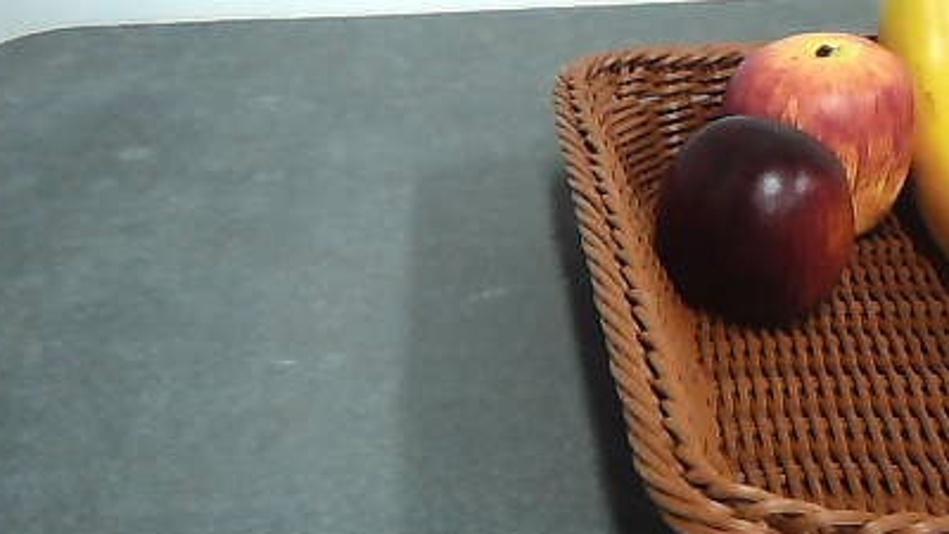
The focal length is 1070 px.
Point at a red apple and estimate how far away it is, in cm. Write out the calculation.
Location: (836, 86)
Edges: (766, 44), (906, 171)
Size in the image = sqrt((906 - 766)**2 + (171 - 44)**2) = 189 px
Actual size ~ 6.7 cm
Distance = focal length * actual size / size in the image = 1070 * 6.7 / 189 = 37.9 cm
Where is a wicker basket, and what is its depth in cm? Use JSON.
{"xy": [905, 482], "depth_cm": 29.3}
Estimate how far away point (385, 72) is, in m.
0.613
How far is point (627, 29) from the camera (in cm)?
66.1
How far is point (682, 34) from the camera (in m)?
0.649
